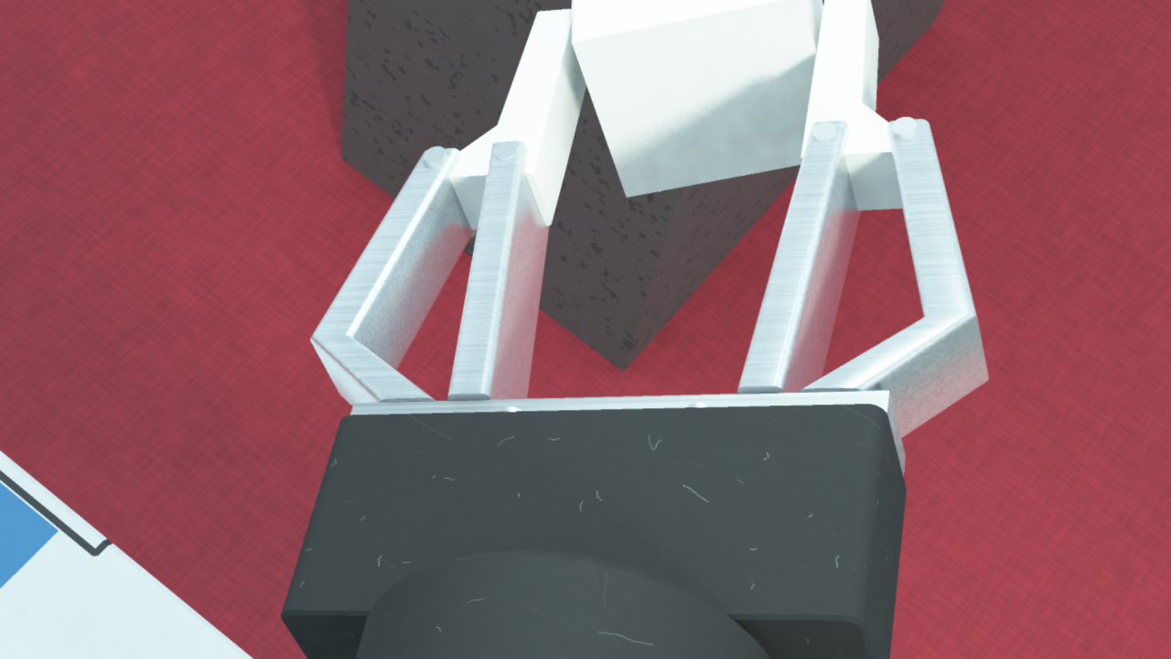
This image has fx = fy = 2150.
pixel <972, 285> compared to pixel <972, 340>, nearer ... Pixel <972, 340>
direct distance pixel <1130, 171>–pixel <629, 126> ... 55.7 inches
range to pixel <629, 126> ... 17.2 inches
